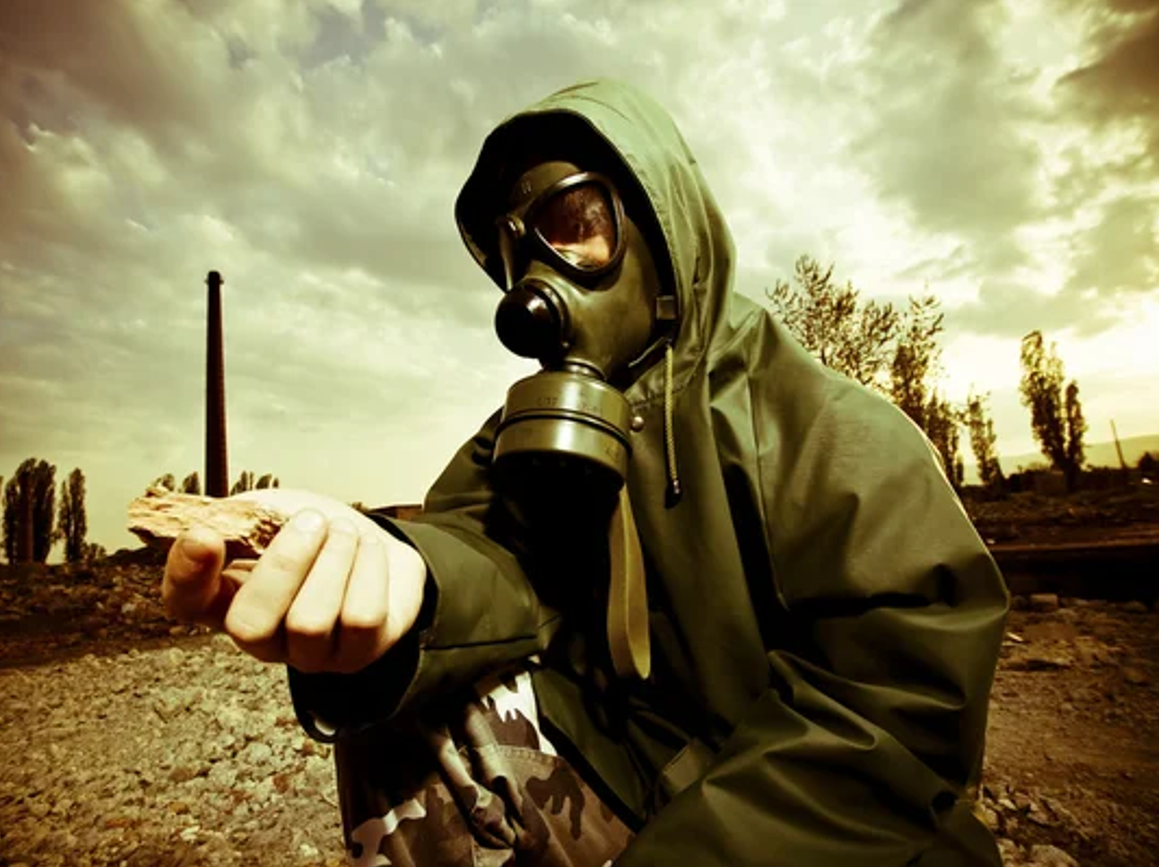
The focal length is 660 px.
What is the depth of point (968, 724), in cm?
36.6
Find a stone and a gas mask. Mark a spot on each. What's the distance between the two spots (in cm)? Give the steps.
Stone: pixel (207, 513), depth: about 31.1 cm
Gas mask: pixel (579, 374), depth: about 49.9 cm
Offset in the image plane: about 20.2 cm
Depth offset = 49.9 - 31.1 = 18.8 cm
Total distance = sqrt(offset in the image plane^2 + depth offset^2) = sqrt(20.2^2 + 18.8^2) = 27.6 cm
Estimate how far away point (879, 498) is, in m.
0.408
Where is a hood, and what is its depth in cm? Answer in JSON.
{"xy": [651, 179], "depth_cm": 55.2}
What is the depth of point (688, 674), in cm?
46.4
